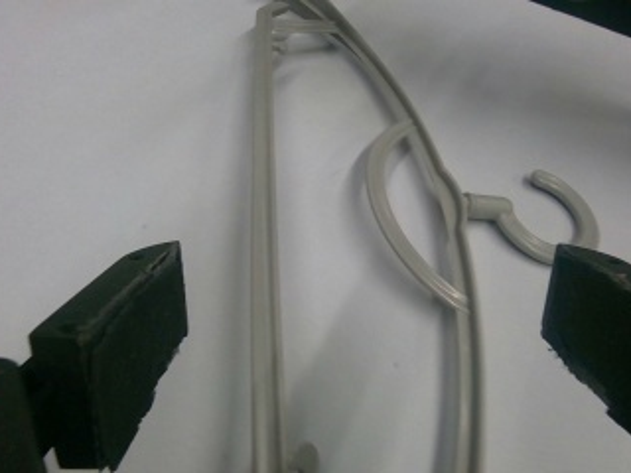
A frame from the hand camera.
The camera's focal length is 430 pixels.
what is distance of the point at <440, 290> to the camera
about 198 millimeters

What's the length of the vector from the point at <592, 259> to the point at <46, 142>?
about 248 millimeters

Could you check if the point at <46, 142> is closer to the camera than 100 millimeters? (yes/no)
no

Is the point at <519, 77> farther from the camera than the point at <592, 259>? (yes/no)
yes

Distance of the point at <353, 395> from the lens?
about 168 millimeters

